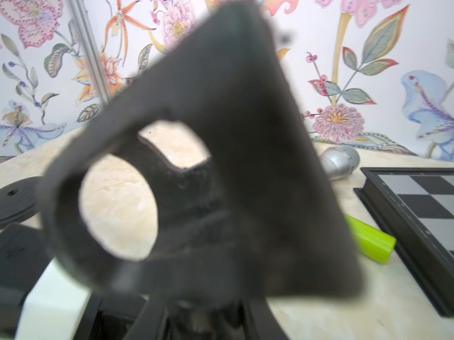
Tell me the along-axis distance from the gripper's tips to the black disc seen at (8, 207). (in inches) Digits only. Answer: 7.3
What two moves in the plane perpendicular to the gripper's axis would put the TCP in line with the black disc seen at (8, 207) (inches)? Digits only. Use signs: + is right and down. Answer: [-12.4, 5.0]
